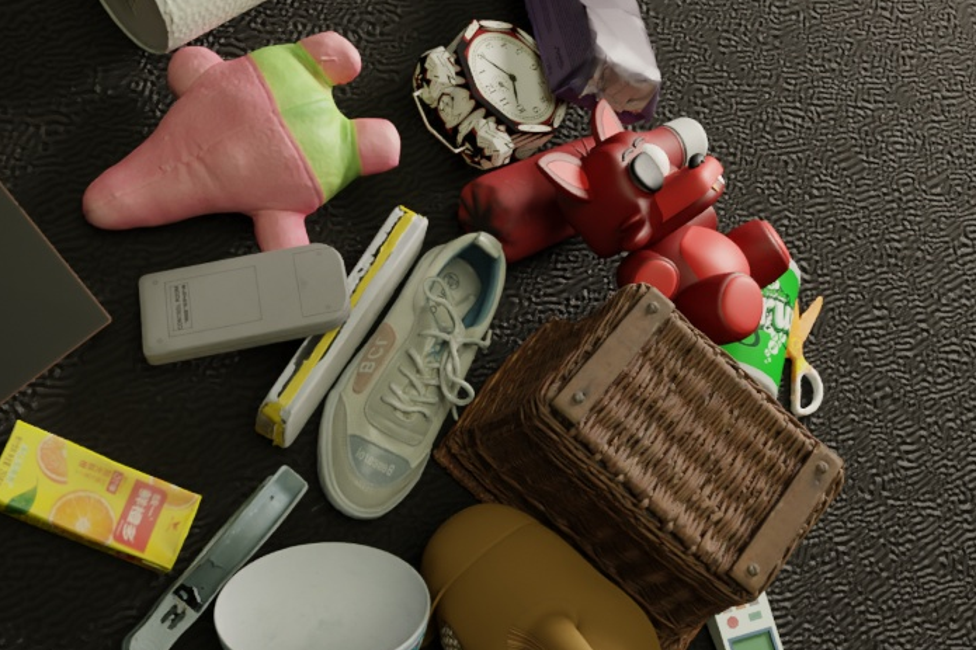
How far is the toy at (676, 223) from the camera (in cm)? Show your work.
Edge pixels: (592, 114), (763, 313)
Real size parallel to the image plane ≈ 20.0 cm
Apparent size = √((763 − 592)² + (313 − 114)²) = 262 px
Focal length ≈ 1290 px
Depth = focal length × real size / apparent size = 1290 × 20.0 / 262 = 98.5 cm
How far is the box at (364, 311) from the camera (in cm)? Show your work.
Edge pixels: (419, 215), (266, 438)
Real size parallel to the image plane ≈ 20.3 cm
Apparent size = √((419 − 266)² + (438 − 215)²) = 270 px
Depth = focal length × real size / apparent size = 1290 × 20.3 / 270 = 97.0 cm
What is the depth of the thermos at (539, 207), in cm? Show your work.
Edge pixels: (493, 235), (690, 118)
Real size parallel to the image plane ≈ 19.1 cm
Apparent size = √((690 − 493)² + (235 − 118)²) = 229 px
Depth = focal length × real size / apparent size = 1290 × 19.1 / 229 = 107.6 cm
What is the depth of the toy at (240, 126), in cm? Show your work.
Edge pixels: (82, 194), (400, 160)
Real size parallel to the image plane ≈ 23.9 cm
Apparent size = √((400 − 82)² + (194 − 160)²) = 320 px
Depth = focal length × real size / apparent size = 1290 × 23.9 / 320 = 96.3 cm
